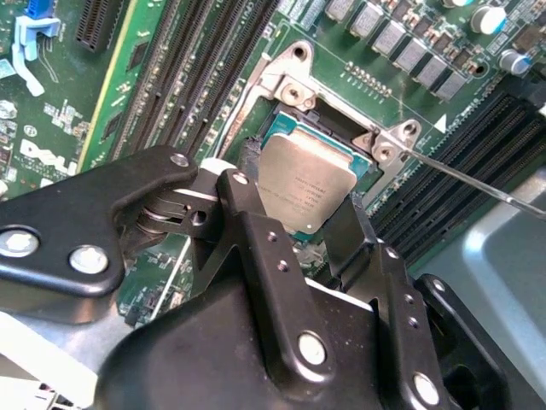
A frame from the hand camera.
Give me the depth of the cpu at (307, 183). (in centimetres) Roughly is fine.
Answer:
About 14cm.
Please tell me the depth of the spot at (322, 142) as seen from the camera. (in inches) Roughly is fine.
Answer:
About 5in.
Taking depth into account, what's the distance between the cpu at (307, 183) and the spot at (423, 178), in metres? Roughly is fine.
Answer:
About 0.05m.
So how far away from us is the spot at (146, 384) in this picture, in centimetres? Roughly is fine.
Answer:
About 5cm.
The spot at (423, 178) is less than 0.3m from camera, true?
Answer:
Yep.
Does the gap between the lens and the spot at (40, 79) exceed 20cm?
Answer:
Nope.
